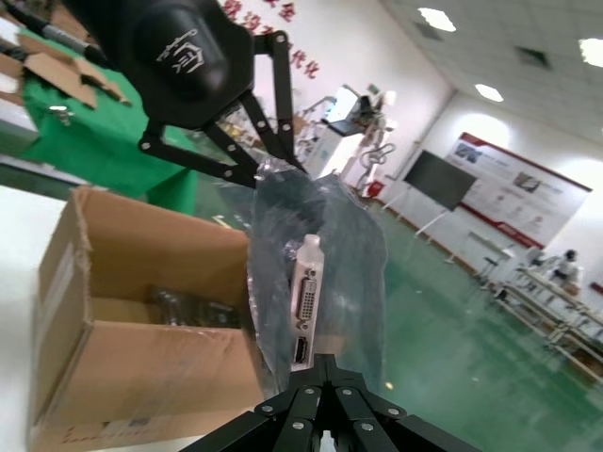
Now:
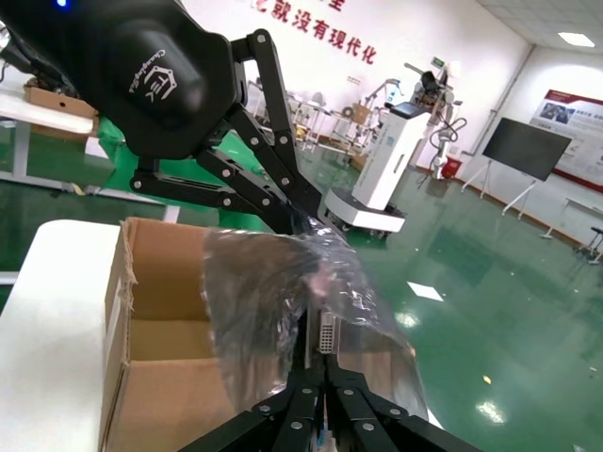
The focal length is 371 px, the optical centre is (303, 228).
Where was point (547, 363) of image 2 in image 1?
[440, 373]
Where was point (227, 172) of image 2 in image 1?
[233, 147]
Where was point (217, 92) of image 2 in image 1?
[235, 76]
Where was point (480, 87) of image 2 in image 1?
[408, 119]
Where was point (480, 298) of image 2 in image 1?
[389, 311]
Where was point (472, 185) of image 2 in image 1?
[391, 208]
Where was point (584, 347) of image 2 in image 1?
[470, 360]
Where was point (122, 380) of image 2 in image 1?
[81, 339]
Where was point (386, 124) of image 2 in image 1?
[322, 138]
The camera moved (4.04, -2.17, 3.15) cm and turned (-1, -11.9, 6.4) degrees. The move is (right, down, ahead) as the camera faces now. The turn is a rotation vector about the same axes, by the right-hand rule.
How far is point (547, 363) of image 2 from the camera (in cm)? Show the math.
Same point in image 1: (440, 373)
Lens distortion: small
Corrected for the turn = (440, 373) rotated by (1, 11.9, -6.4) degrees = (552, 359)
Parallax in x = 552 - 547 = 5 px, too small to triangulate
Depth ≈ 244.5 cm
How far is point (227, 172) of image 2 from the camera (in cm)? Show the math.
Same point in image 1: (233, 147)
Lens distortion: small
Corrected for the turn = (233, 147) rotated by (1, 11.9, -6.4) degrees = (302, 146)
Parallax in x = 302 - 227 = 75 px
Pixels from centre = 302 - 303 = -1 px
Depth = (focal length * move right - pixels from centre * move ahead) / parallax = (371 * 4.04 - (-1) * 3.15) / 75 = (1498.84 - (-3.15)) / 75 = 1501.99 / 75 = 20.0 cm
